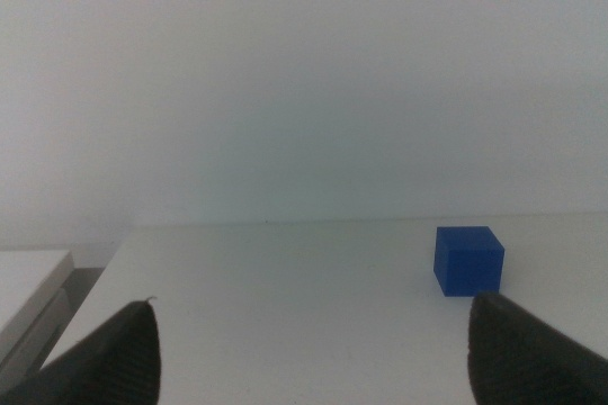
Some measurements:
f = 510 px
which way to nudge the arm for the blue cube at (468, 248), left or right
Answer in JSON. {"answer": "right"}
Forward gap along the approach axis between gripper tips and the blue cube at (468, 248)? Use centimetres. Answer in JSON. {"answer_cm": 31.6}
